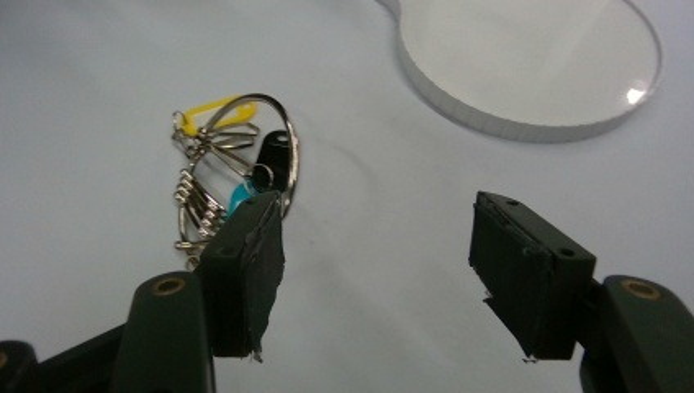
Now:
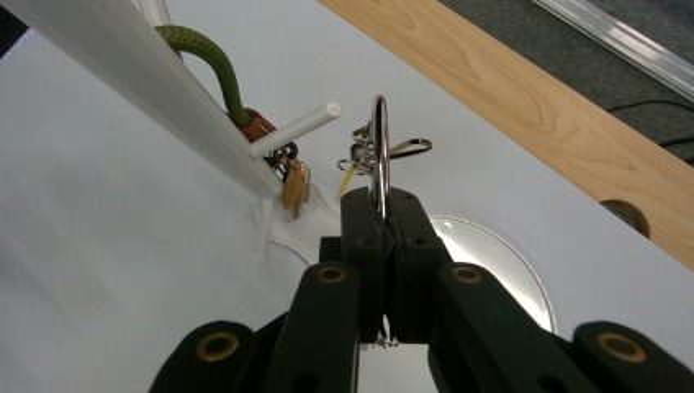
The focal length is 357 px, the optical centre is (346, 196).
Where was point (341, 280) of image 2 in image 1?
on the gripper
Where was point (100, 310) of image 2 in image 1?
[152, 29]
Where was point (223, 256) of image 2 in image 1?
out of view
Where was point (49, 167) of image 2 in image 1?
out of view
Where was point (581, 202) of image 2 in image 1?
out of view
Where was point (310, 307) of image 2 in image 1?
on the gripper
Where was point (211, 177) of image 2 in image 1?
out of view
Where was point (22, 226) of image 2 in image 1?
out of view
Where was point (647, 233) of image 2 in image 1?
out of view
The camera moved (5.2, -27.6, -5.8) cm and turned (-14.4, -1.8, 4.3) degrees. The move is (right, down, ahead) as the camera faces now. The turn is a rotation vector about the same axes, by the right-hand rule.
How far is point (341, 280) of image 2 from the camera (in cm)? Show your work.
Match in image 1: it moves with the camera, so can't triangulate
Depth ≈ 7.0 cm
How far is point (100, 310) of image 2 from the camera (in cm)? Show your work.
Match in image 1: (152, 29)
Lens distortion: small
Corrected for the turn = (152, 29) rotated by (14.4, 1.8, -4.3) degrees = (119, -75)
Disparity in y = -75 - 310 = -385 px
Pixels from centre = -75 - 196 = -271 px
Depth = (focal length × move down - pixels from centre × move ahead) / disparity = (357 × (-27.6) - (-271) × (-5.8)) / (-385) = (-9853.2 - 1571.8) / (-385) = -11425 / (-385) = 29.7 cm
